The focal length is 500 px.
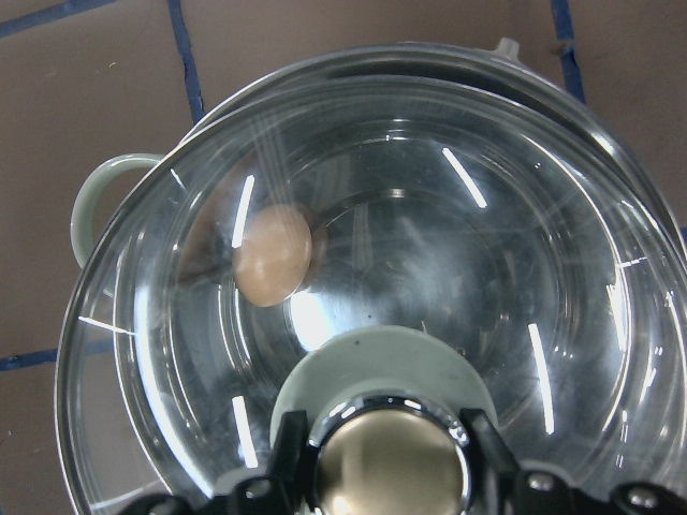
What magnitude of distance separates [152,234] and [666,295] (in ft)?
0.668

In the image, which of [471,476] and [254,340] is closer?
[471,476]

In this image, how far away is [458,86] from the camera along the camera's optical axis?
0.187 meters

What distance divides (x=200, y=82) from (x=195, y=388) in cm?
20.9

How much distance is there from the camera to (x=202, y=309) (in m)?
0.242

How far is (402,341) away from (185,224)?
0.369ft

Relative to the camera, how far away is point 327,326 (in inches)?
11.07

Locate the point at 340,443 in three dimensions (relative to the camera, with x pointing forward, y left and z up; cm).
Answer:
(13.3, 0.2, -5.1)

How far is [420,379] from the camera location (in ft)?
0.505

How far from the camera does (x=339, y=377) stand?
0.156 metres

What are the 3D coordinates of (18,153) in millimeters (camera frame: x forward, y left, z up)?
(357, 239, 73)

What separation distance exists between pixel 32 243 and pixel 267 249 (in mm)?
218

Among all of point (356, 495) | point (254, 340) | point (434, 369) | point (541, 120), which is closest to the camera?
point (356, 495)

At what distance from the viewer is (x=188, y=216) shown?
215 millimetres

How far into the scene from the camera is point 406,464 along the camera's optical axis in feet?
0.430

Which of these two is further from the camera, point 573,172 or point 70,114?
point 70,114

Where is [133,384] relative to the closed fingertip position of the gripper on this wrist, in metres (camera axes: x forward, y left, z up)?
(0.056, 0.105, 0.003)

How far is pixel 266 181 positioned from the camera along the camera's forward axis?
229 mm

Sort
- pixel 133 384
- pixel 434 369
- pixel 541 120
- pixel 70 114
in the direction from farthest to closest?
1. pixel 70 114
2. pixel 133 384
3. pixel 541 120
4. pixel 434 369

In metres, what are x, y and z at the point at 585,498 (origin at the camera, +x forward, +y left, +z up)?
(0.109, -0.052, -0.054)

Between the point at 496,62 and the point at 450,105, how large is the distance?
0.074 feet

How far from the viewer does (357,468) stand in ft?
0.431

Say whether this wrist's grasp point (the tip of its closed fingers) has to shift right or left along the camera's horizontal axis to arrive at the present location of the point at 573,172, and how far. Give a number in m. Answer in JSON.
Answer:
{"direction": "right", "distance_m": 0.077}

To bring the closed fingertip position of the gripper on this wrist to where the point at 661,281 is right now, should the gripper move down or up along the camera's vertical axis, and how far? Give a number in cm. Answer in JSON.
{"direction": "up", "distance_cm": 5.0}

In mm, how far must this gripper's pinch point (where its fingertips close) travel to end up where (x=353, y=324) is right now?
127

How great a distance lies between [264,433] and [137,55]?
0.870 feet

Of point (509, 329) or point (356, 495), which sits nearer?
point (356, 495)
